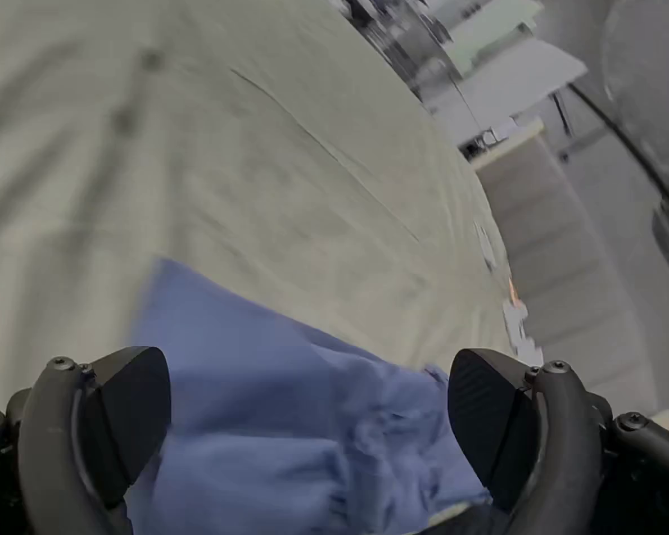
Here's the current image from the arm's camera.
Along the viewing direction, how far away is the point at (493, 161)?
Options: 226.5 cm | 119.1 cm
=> 119.1 cm
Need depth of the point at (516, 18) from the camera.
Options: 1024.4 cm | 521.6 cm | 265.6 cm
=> 265.6 cm
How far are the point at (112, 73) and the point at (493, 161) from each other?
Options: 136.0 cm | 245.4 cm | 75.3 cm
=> 136.0 cm
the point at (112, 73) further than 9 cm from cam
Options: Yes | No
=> Yes
